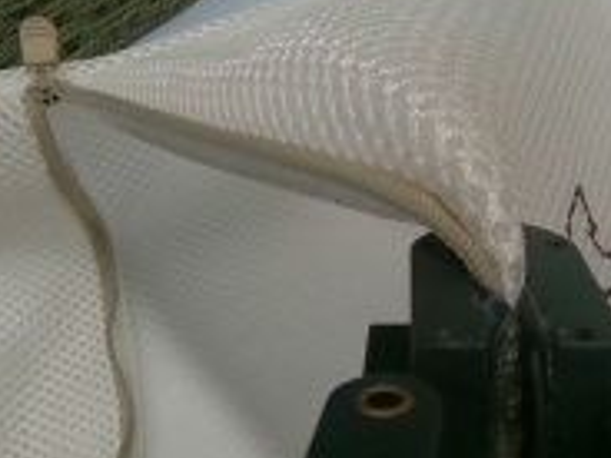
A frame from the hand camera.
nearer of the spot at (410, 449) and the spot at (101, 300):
the spot at (410, 449)
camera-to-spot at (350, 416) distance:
7.0 cm
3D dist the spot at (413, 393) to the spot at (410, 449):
0.9 cm
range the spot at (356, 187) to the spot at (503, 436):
5.2 cm
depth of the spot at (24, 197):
23.3 cm
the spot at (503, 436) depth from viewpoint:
8.5 cm
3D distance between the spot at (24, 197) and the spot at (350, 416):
18.7 cm
